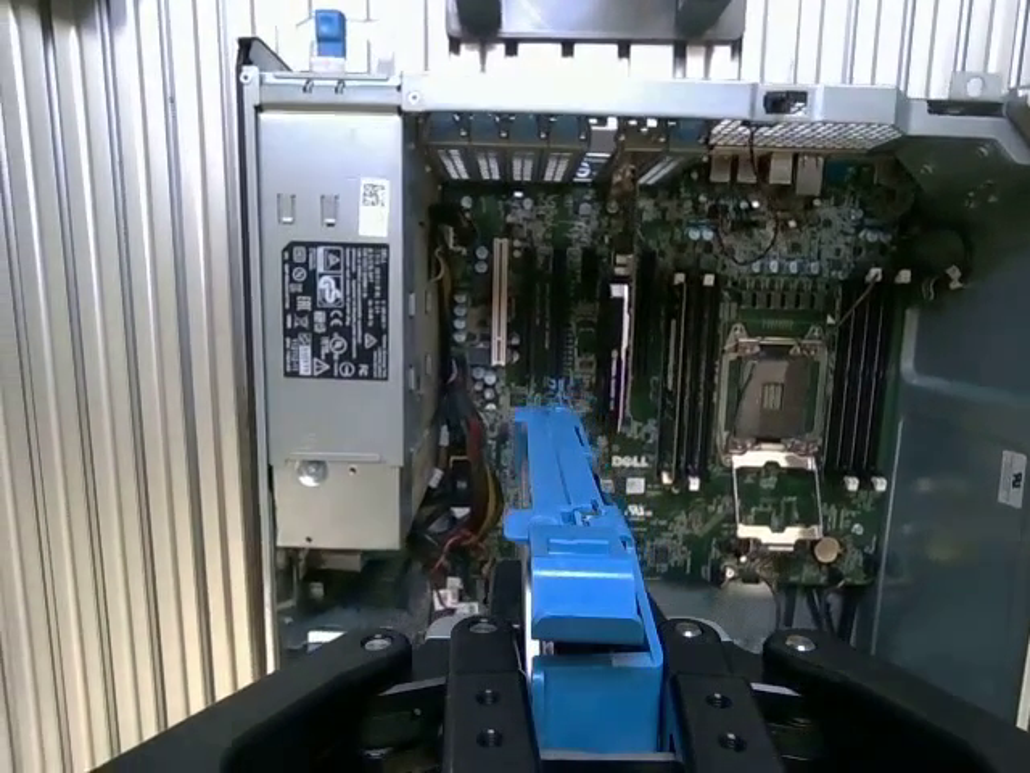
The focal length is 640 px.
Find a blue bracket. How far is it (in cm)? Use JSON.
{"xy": [596, 688], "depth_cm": 10.8}
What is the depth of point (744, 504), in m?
0.478
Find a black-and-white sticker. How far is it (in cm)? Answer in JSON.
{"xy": [333, 282], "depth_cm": 30.4}
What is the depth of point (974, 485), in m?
0.387
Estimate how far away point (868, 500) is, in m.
0.478
